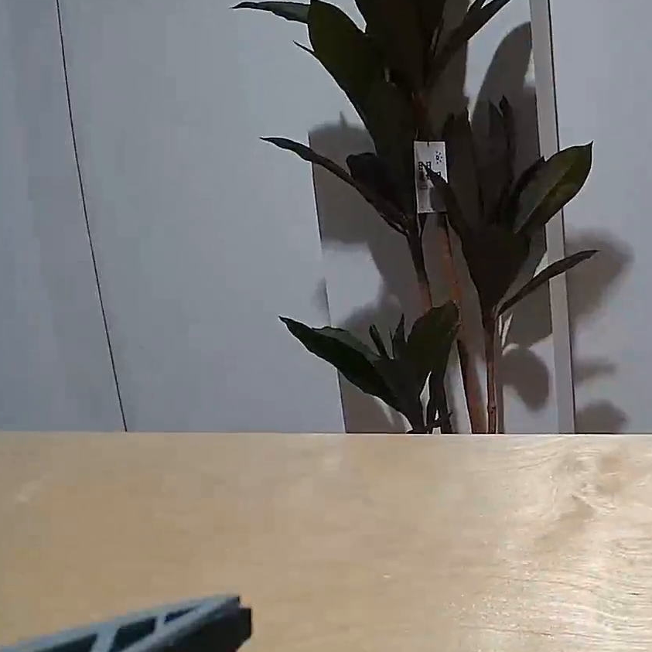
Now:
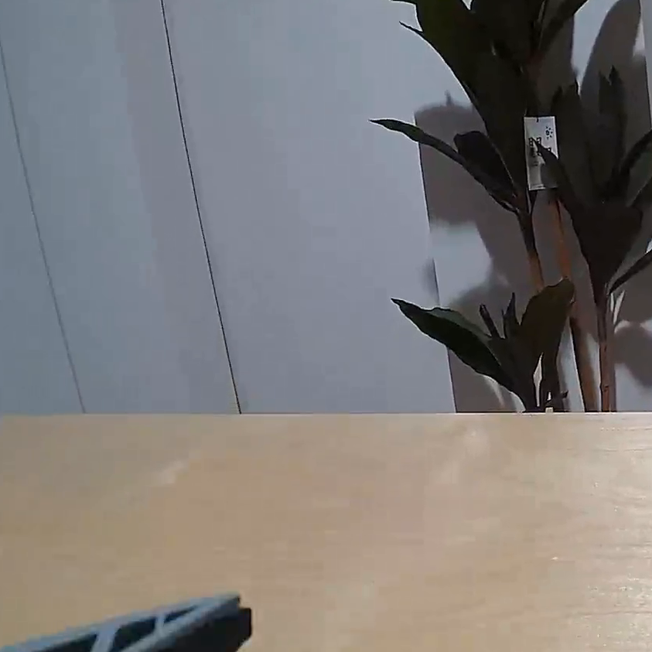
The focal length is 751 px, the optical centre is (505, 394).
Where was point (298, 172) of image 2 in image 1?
[190, 187]
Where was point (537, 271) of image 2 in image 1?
[426, 293]
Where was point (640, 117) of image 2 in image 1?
[528, 146]
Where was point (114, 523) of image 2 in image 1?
out of view
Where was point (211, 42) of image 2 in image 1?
[106, 51]
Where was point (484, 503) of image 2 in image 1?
[332, 523]
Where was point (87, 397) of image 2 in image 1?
out of view
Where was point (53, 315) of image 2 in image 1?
out of view
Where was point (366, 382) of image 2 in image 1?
[256, 401]
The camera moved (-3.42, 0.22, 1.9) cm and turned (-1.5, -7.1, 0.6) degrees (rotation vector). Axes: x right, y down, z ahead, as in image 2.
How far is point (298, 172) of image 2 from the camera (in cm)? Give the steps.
Same point in image 1: (190, 187)
Lens distortion: too large to triangulate
Depth by eye ≈ 189.5 cm
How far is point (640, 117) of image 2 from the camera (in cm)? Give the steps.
Same point in image 1: (528, 146)
Lens distortion: small
Corrected for the turn = (528, 146) rotated by (1.5, 7.1, -0.6) degrees = (620, 120)
Disparity in x = 620 - 640 = -20 px
Pixels from centre = 620 - 505 = 115 px
Depth = (focal length × move right - pixels from centre × move ahead) / disparity = (751 × (-3.42) - 115 × 1.9) / (-20) = (-2568.42 - 218.5) / (-20) = -2786.92 / (-20) = 139.3 cm
